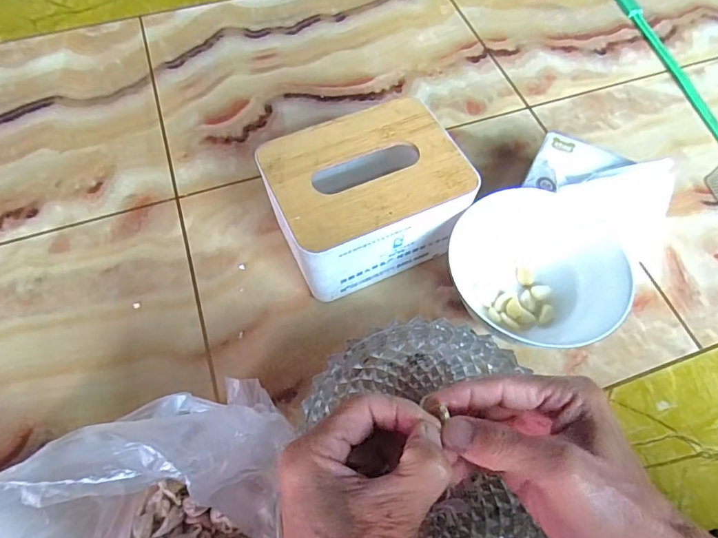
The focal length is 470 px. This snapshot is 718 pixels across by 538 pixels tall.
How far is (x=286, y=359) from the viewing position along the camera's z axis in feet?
1.302

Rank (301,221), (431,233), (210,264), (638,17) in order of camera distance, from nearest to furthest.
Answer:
(301,221) → (431,233) → (210,264) → (638,17)

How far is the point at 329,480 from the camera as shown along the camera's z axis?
23.0 cm

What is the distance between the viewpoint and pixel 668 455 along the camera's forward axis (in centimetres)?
35.9

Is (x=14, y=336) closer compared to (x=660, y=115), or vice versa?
(x=14, y=336)

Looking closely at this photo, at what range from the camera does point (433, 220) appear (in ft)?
1.234

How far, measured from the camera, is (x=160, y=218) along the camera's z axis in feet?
1.534

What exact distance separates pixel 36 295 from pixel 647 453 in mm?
536

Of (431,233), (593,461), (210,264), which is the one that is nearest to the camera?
(593,461)

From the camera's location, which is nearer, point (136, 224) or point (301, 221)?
point (301, 221)

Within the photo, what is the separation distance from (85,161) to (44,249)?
0.111 m

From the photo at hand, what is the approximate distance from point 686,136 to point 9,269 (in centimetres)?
71.3

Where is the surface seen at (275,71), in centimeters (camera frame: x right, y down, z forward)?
(-10.2, -24.1, 57.2)

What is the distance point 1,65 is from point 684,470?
830 mm

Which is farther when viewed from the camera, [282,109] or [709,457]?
[282,109]

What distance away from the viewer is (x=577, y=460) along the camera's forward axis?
0.731ft

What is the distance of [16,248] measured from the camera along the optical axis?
17.79 inches

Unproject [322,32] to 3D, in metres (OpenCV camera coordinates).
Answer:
(-0.047, -0.307, 0.608)

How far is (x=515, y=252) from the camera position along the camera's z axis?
0.416 metres

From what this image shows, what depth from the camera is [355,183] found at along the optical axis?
37.3cm

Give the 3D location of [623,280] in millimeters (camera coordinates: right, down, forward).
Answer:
(213, 9, 370)

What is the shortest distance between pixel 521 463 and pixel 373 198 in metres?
0.213

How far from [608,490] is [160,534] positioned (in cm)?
28.0
